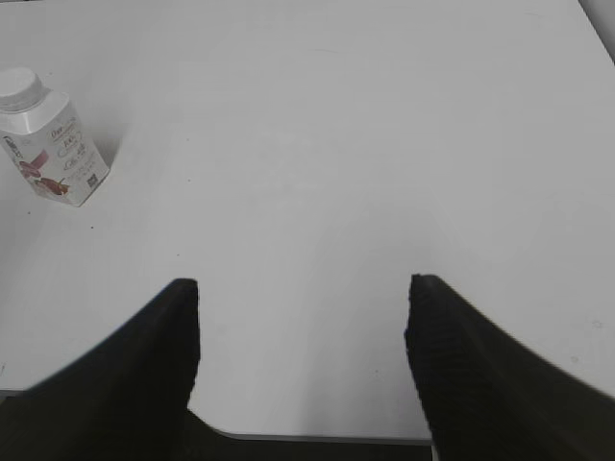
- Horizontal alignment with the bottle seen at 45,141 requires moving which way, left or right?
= left
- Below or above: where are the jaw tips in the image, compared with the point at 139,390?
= above
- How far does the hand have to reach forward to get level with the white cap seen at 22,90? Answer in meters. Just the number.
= 0.274
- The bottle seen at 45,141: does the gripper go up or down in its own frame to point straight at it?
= down
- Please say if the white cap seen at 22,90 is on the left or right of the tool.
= left
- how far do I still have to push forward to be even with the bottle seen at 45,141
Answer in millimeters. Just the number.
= 276
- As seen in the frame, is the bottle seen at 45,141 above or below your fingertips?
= above
